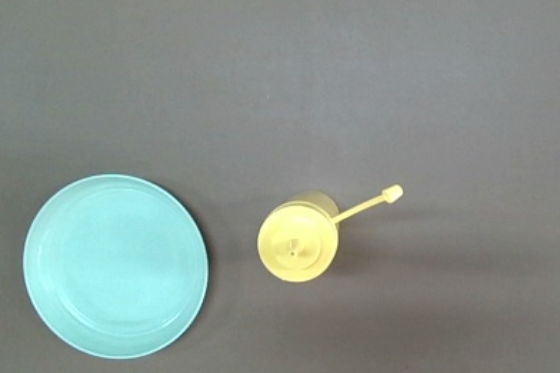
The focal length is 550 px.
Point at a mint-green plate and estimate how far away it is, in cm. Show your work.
Position in the image: (115, 250)
Opposite edges: (49, 200), (181, 332)
Apparent span = √((181 − 49)² + (332 − 200)²) = 187 px
Actual span ≈ 19.8 cm
Distance from the camera = focal length × actual span / apparent span = 550 × 19.8 / 187 = 58.2 cm
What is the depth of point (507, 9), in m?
0.576
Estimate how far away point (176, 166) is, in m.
0.598
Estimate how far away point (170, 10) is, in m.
0.586
